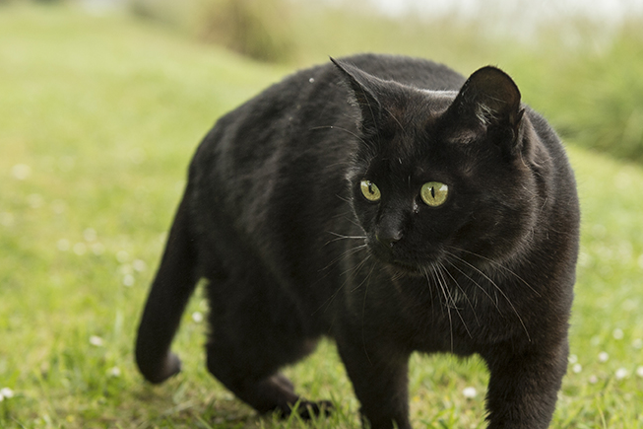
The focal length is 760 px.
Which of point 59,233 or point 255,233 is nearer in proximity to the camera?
point 255,233

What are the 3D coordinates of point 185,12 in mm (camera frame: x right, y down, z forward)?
(-2646, -3992, 15686)

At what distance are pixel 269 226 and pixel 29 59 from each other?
34.9ft

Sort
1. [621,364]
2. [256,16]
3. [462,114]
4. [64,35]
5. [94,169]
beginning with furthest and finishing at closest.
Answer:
[64,35] → [256,16] → [94,169] → [621,364] → [462,114]

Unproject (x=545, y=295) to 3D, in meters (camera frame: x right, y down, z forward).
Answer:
(0.54, 0.19, 1.78)

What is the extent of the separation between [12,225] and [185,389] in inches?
92.4

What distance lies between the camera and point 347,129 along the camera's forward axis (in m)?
2.05

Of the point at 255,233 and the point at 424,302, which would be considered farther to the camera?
the point at 255,233

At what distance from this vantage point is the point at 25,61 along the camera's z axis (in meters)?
11.5

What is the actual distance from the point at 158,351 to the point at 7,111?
594cm

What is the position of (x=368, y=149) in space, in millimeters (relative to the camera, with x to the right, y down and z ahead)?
(116, -155, 1831)

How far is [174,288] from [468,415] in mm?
994

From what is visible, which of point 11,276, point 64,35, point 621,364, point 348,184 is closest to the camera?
point 348,184

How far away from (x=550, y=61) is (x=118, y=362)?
6.15 m

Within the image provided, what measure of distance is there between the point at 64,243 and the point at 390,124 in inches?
112

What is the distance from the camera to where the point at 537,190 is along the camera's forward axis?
1746mm

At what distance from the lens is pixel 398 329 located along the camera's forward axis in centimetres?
183

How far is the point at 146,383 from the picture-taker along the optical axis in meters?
2.67

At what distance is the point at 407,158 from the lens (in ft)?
5.57

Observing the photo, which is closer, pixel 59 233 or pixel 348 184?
pixel 348 184

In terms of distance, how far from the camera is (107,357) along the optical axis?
2754 millimetres

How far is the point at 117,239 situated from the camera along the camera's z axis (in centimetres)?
423

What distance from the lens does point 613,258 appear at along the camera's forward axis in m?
3.88
